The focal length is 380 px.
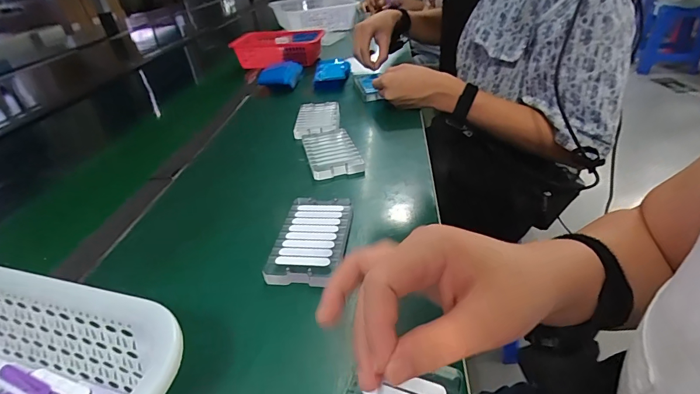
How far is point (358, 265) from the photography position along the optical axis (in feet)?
0.767

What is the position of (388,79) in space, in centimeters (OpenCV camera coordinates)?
(6.1, -18.8, 61.0)

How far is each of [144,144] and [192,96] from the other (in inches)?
11.99

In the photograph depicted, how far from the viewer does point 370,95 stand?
70.5cm

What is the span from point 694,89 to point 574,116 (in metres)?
2.301

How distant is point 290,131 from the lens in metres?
0.600

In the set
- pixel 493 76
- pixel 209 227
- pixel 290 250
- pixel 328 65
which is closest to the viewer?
pixel 290 250

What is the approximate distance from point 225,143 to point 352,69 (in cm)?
40.0

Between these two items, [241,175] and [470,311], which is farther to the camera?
[241,175]

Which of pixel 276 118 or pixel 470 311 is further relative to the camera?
pixel 276 118

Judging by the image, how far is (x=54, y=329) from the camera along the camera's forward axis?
25.3cm

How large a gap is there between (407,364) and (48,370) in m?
0.259

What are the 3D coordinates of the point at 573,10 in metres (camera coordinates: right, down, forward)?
(0.284, -0.237, 0.482)

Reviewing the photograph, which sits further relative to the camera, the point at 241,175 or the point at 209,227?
the point at 241,175

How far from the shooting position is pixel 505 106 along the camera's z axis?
1.929 ft

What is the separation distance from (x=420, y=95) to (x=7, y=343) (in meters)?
0.562

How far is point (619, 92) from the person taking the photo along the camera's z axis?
497mm

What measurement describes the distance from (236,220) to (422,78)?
0.372m

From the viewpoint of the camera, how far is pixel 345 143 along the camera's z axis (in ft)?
1.800

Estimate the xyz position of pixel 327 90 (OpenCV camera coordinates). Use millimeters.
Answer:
(-44, -207, 737)

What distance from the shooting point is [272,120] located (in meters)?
0.628

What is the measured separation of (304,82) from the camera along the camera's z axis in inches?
32.81

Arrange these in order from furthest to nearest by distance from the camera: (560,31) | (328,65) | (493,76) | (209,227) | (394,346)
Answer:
(328,65) → (493,76) → (560,31) → (209,227) → (394,346)
